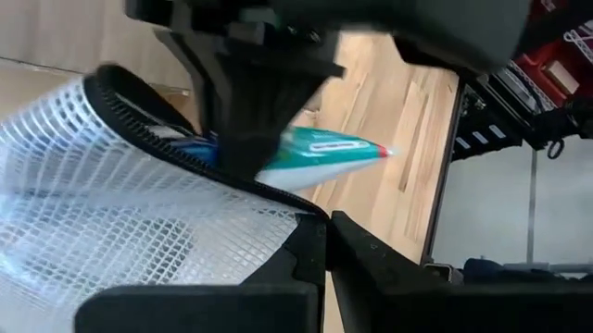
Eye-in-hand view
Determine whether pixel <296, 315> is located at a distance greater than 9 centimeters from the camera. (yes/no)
no
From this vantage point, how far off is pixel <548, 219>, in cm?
231 centimeters
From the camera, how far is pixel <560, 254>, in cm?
227 centimeters
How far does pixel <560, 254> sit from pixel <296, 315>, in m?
3.06 meters
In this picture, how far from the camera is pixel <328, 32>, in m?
0.11 meters
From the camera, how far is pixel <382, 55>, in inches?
20 inches
